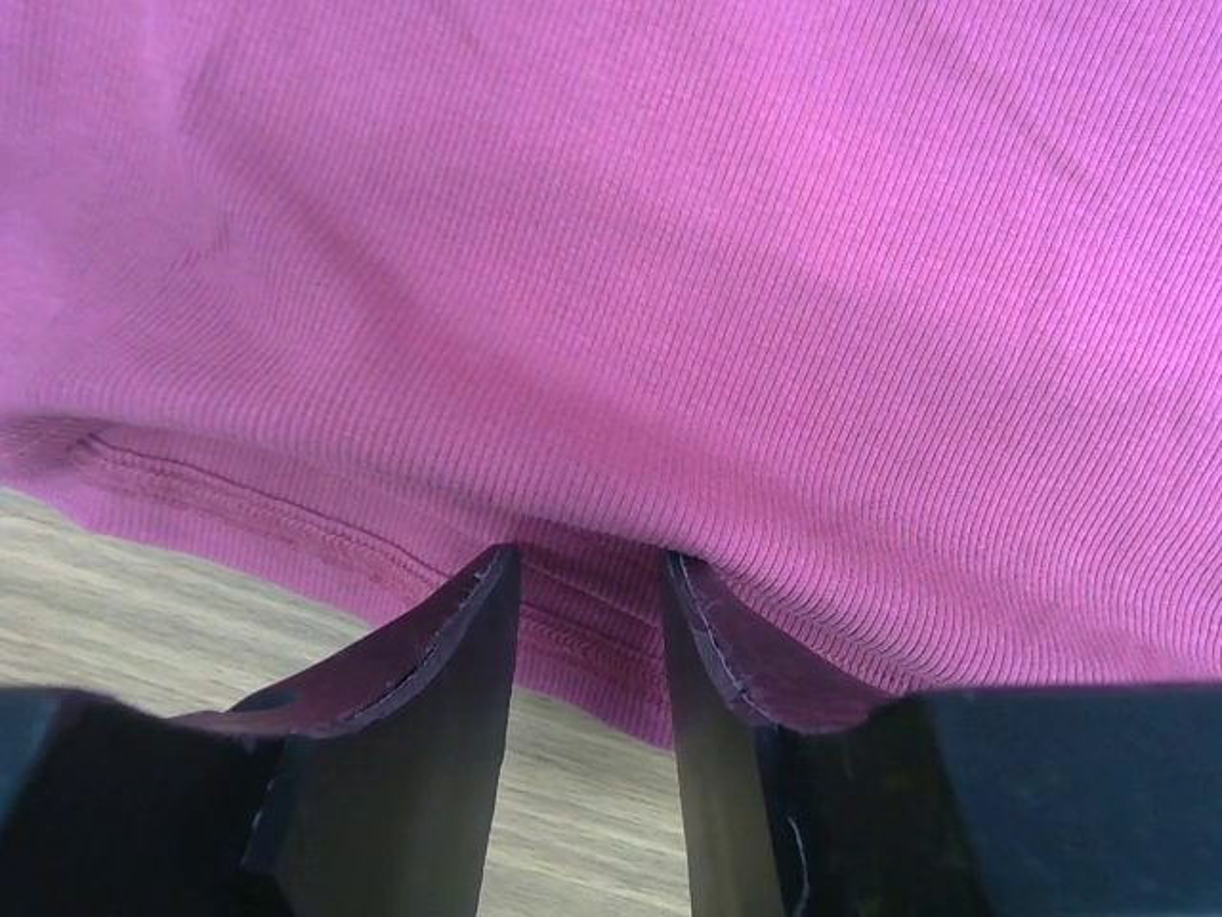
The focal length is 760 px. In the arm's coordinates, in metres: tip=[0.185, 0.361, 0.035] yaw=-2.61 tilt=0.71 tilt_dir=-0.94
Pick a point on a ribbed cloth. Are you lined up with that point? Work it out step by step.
Ribbed cloth: pixel (825, 297)
Going straight down, the gripper lands at: (590, 556)
Offset right in the picture: about 0.044 m
Offset up in the picture: about 0.051 m
Picture right, in the arm's axes = (cos(yaw), sin(yaw)) = (cos(-2.61), sin(-2.61)) = (-0.862, -0.507)
Picture up, in the arm's axes = (-sin(yaw), cos(yaw)) = (0.507, -0.862)
Move = offset right * picture right + offset up * picture up = 0.044 * (-0.862, -0.507) + 0.051 * (0.507, -0.862) = (-0.012, -0.066) m
New position = tip + move = (0.185, 0.361) + (-0.012, -0.066) = (0.173, 0.295) m
Distance to move = sqrt((-0.012)^2 + (-0.066)^2) = 0.067 m
Lined up (within 0.02 m)? 0.067 >= 0.02, so no
